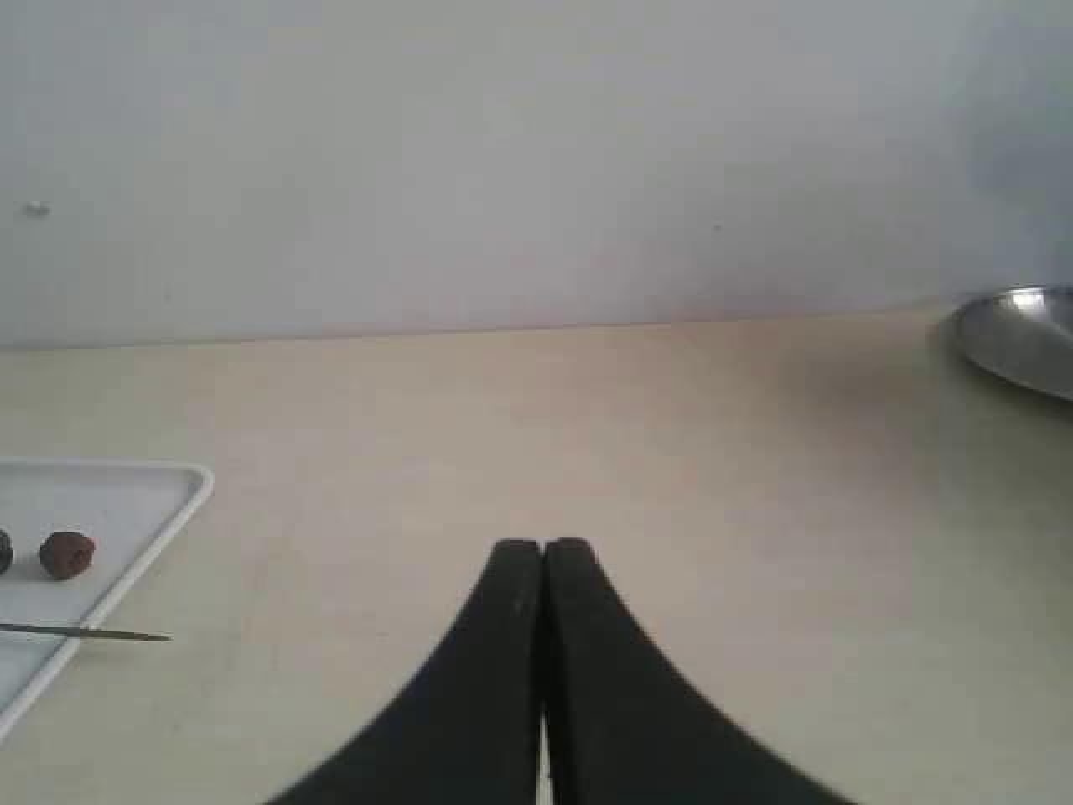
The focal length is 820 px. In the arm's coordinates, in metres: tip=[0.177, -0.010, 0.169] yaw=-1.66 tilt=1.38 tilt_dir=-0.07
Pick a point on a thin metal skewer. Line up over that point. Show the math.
Thin metal skewer: pixel (84, 633)
Spot straight below the gripper: below the picture
Offset right in the picture: about -0.229 m
Offset up in the picture: about 0.192 m
Picture right, in the arm's axes = (cos(yaw), sin(yaw)) = (cos(-1.66), sin(-1.66)) = (-0.089, -0.996)
Picture up, in the arm's axes = (-sin(yaw), cos(yaw)) = (0.996, -0.089)
Move = offset right * picture right + offset up * picture up = -0.229 * (-0.089, -0.996) + 0.192 * (0.996, -0.089) = (0.212, 0.211) m
New position = tip + move = (0.177, -0.010) + (0.212, 0.211) = (0.389, 0.201) m
Length of the move = sqrt(0.212^2 + 0.211^2) = 0.299 m
Lined up before the move (within 0.02 m)? 0.299 >= 0.02, so no
